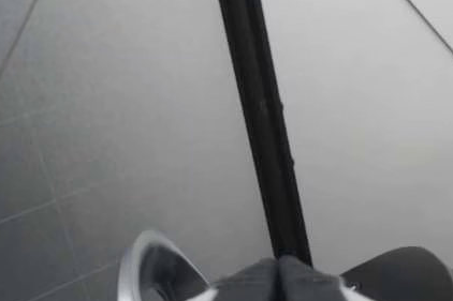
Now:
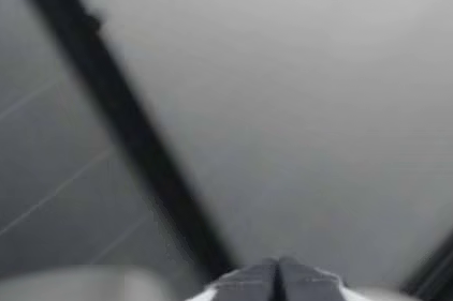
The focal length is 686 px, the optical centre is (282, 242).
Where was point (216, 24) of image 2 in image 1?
[355, 179]
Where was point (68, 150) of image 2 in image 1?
[242, 247]
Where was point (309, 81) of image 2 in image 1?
[408, 236]
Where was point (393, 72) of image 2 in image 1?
out of view
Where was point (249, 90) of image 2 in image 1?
[367, 232]
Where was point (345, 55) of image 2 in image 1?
[435, 221]
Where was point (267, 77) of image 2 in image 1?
[381, 226]
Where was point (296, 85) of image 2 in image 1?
[399, 236]
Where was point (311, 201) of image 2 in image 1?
out of view
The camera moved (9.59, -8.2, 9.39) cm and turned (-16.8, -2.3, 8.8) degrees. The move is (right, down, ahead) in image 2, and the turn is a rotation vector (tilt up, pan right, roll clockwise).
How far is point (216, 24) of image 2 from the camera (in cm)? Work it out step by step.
Match in image 1: (355, 179)
Lens distortion: small
With the camera's turn undone = (355, 179) rotated by (16.8, 2.3, -8.8) degrees = (362, -50)
Shift in x = 362 - 216 = 146 px
Pixels from centre = 362 - 282 = 80 px
Depth = (focal length * move right - pixels from centre * move ahead) / shift = (686 * 9.59 - 80 * 9.39) / 146 = (6578.74 - 751.2) / 146 = 5827.54 / 146 = 39.9 cm
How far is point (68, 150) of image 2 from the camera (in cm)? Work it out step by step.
Match in image 1: (242, 247)
Lens distortion: small
With the camera's turn undone = (242, 247) rotated by (16.8, 2.3, -8.8) degrees = (254, 46)
Shift in x = 254 - 68 = 186 px
Pixels from centre = 254 - 282 = -28 px
Depth = (focal length * move right - pixels from centre * move ahead) / shift = (686 * 9.59 - (-28) * 9.39) / 186 = (6578.74 - (-262.92)) / 186 = 6841.66 / 186 = 36.8 cm
